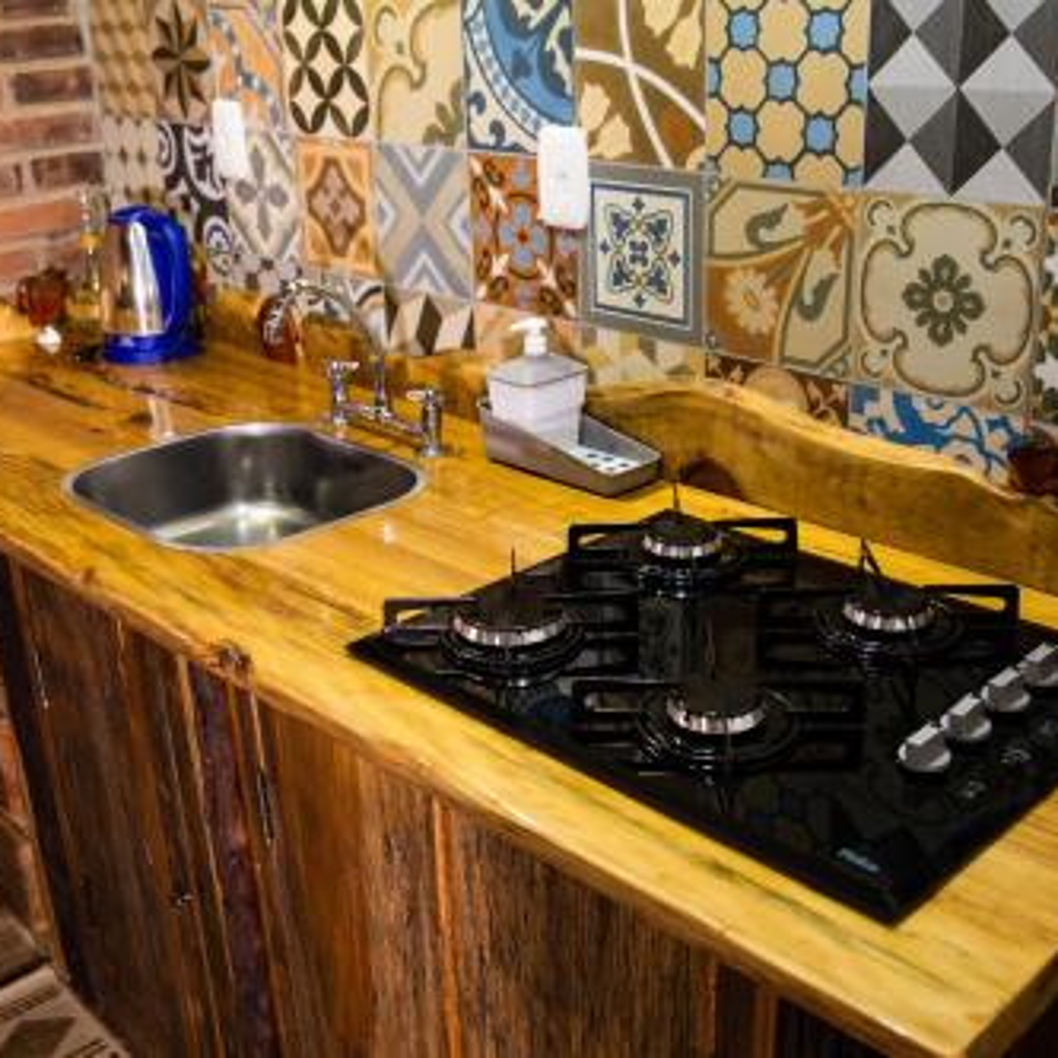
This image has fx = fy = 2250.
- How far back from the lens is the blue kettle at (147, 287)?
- Roughly 283 cm from the viewpoint.
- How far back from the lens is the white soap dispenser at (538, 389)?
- Roughly 236 cm from the viewpoint.
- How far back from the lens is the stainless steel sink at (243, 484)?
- Roughly 263 cm from the viewpoint.
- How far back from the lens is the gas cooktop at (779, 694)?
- Roughly 194 cm from the viewpoint.
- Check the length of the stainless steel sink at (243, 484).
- I make the stainless steel sink at (243, 484) about 41 cm.
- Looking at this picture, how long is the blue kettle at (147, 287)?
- 20 cm.
